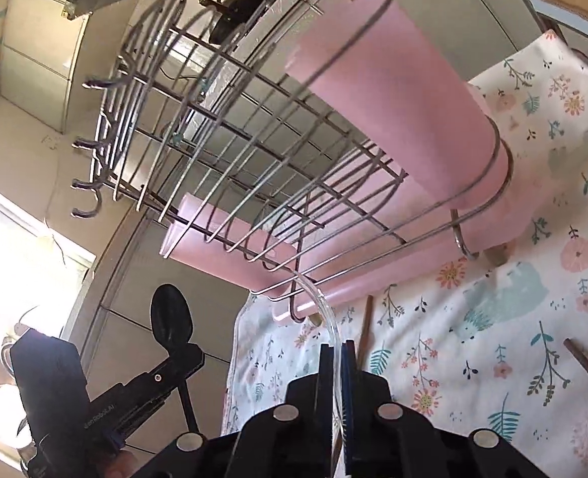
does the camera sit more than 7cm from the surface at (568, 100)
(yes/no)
Yes.

